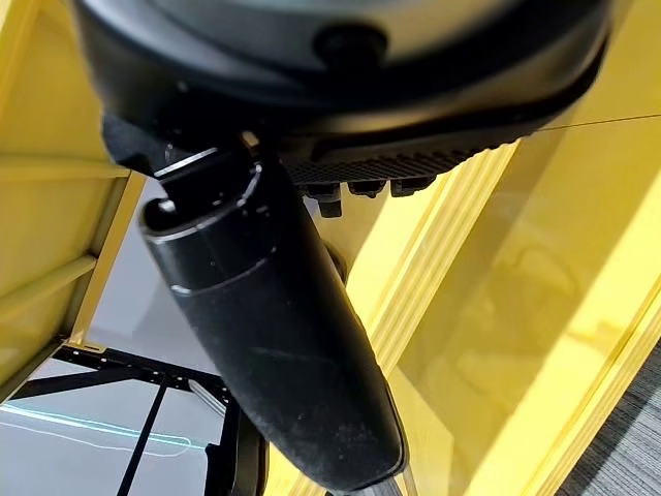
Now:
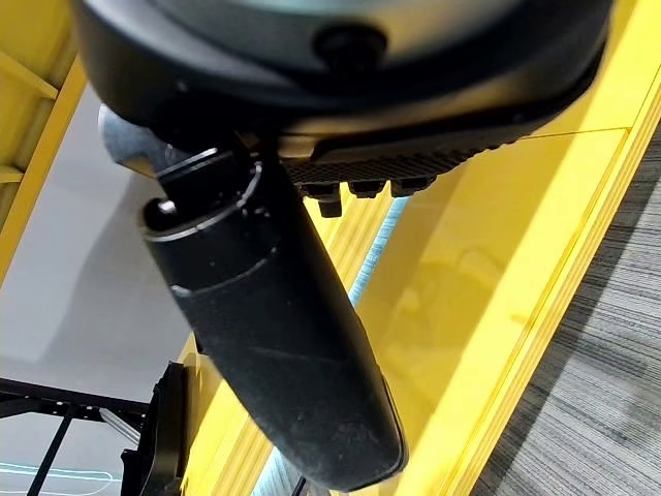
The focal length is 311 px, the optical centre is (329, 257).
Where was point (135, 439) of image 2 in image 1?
[220, 411]
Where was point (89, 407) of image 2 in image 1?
[179, 378]
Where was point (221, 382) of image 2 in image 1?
hidden
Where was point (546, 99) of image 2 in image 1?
on the gripper
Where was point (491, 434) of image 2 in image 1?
[581, 441]
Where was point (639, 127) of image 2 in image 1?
out of view
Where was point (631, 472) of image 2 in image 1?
out of view
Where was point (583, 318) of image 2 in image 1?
out of view
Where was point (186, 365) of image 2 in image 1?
hidden
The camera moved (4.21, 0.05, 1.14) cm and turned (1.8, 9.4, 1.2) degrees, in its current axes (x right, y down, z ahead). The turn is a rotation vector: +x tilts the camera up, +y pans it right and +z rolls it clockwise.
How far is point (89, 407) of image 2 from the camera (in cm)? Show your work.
Same point in image 1: (179, 378)
Lens distortion: small
Corrected for the turn = (179, 378) rotated by (-1.8, -9.4, -1.2) degrees = (110, 407)
Disparity in x = 110 − 89 = 21 px
Pixels from centre = 110 − 329 = -219 px
Depth = (focal length × move right − pixels from centre × move ahead) / disparity = (311 × 4.21 − (-219) × 1.14) / 21 = (1309.31 − (-249.66)) / 21 = 1558.97 / 21 = 74.2 cm
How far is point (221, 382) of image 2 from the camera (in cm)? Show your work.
Same point in image 1: hidden, so can't triangulate
Depth ≈ 41.8 cm
